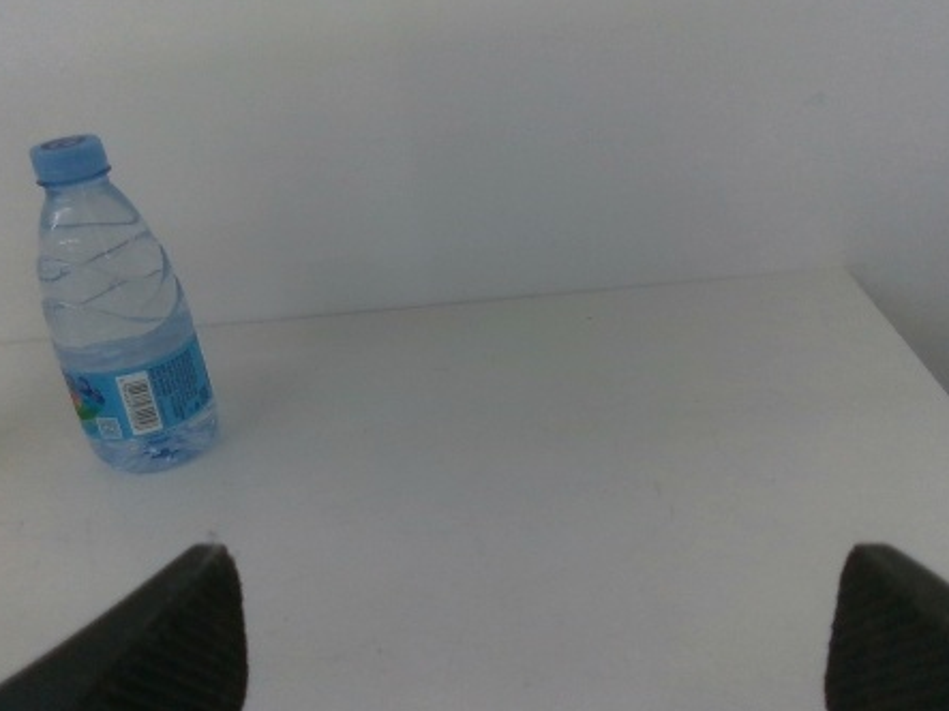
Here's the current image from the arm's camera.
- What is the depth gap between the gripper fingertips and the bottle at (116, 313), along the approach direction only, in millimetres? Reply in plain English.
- Along the gripper's pointing direction, the bottle at (116, 313) lies ahead of the fingertips by 338 mm.
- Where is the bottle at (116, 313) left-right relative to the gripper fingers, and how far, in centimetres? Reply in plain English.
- I need to move sideways to line up with the bottle at (116, 313), and the move is 18.3 cm left.
